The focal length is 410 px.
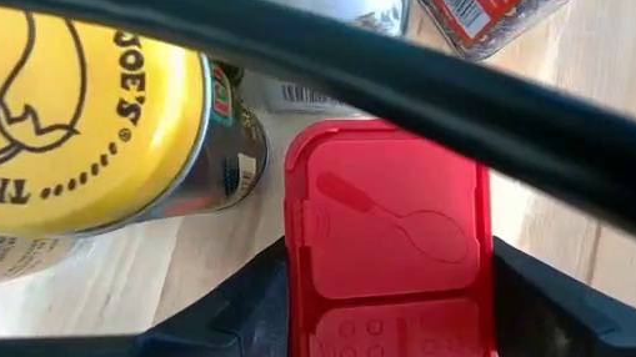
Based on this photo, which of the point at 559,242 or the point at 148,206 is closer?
the point at 148,206

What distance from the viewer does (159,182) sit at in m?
0.07

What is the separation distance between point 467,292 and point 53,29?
0.276ft

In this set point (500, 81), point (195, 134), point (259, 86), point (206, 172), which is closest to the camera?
point (500, 81)

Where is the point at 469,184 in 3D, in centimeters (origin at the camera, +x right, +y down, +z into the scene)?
(3.2, 0.1, 8.2)

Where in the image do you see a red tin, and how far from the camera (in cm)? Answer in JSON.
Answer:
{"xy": [389, 220], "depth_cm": 7.9}

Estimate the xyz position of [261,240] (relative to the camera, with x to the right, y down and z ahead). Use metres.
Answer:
(-0.022, 0.025, 0.163)

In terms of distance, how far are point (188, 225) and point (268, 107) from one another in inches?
2.21

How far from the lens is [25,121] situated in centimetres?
6.0

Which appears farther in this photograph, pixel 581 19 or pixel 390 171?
pixel 581 19

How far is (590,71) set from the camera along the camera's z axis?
169mm

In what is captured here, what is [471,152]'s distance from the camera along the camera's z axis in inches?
1.38

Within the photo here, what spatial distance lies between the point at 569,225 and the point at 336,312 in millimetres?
136

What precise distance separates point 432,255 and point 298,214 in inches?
1.12

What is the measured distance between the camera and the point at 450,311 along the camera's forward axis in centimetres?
8.0

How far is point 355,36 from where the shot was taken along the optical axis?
0.04m

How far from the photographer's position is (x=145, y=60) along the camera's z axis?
0.198 ft

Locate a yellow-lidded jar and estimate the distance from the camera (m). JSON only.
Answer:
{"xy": [63, 107], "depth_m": 0.059}

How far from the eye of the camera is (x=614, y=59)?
0.555 ft
